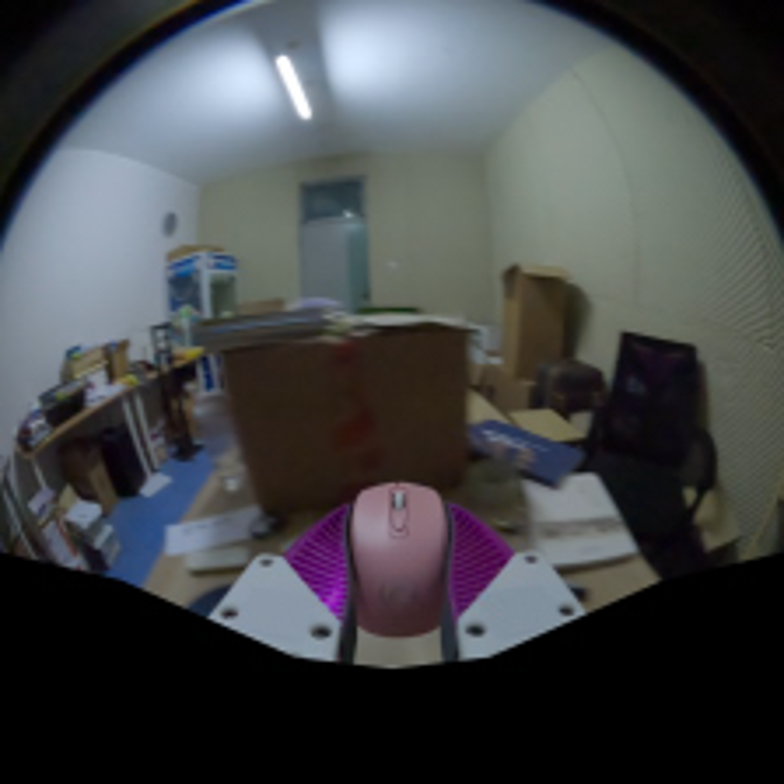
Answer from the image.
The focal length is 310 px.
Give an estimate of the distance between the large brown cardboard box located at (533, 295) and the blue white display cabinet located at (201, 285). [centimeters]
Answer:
approx. 320.6 cm
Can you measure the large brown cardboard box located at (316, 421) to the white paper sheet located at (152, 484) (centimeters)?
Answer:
approx. 217.3 cm
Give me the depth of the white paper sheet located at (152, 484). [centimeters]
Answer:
approx. 167.5 cm
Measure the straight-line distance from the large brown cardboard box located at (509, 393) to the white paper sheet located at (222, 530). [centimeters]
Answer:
approx. 215.4 cm
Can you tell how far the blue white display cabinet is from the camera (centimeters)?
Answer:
approx. 271.5 cm
